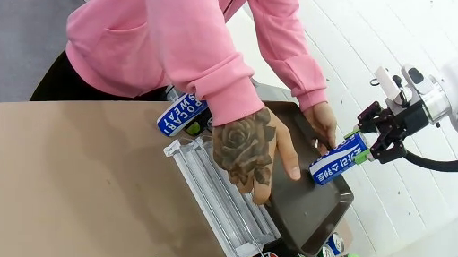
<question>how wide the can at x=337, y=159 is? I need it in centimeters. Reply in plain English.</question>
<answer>To fit around the can at x=337, y=159, the fingers should spread 5.1cm.</answer>
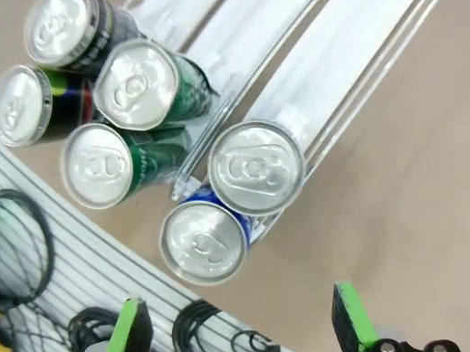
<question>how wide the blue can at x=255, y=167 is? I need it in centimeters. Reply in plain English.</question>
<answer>To fit around the blue can at x=255, y=167, the fingers should spread 5.0cm.</answer>
